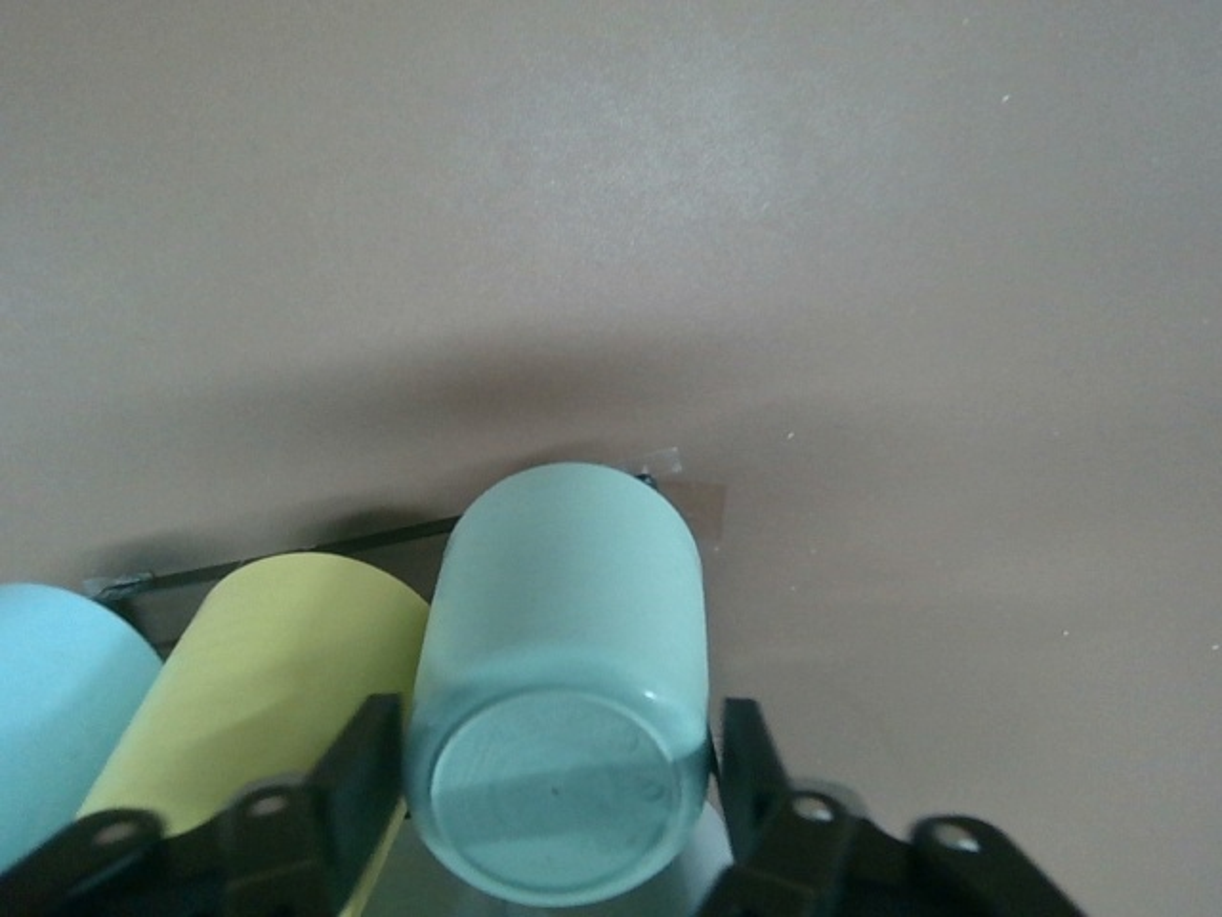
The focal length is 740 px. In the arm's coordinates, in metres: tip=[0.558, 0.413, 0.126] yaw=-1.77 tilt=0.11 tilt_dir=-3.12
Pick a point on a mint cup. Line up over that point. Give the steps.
Mint cup: at (564, 633)
Where the gripper would land: (567, 730)
Error right in the picture ≈ 0.001 m
Error up in the picture ≈ 0.034 m
Picture right, in the arm's axes = (cos(yaw), sin(yaw)) = (cos(-1.77), sin(-1.77)) = (-0.198, -0.980)
Picture up, in the arm's axes = (-sin(yaw), cos(yaw)) = (0.980, -0.198)
Move = error right × picture right + error up × picture up = 0.001 × (-0.198, -0.980) + 0.034 × (0.980, -0.198) = (0.033, -0.008) m
New position = tip + move = (0.558, 0.413) + (0.033, -0.008) = (0.591, 0.405) m
Length of the move = √(0.033² + (-0.008)²) = 0.034 m
Lined up already (within 0.02 m)? 0.034 ≥ 0.02, so no
